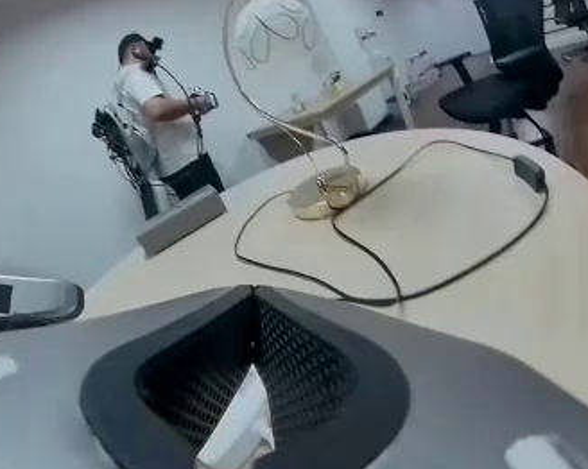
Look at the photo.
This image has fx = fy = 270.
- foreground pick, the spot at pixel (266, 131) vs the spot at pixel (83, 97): the spot at pixel (83, 97)
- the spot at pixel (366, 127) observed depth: 8 ft
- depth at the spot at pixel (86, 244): 5 ft
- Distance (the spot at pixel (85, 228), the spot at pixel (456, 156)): 6 ft
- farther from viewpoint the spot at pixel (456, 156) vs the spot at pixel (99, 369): the spot at pixel (456, 156)
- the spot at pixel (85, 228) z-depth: 5 ft
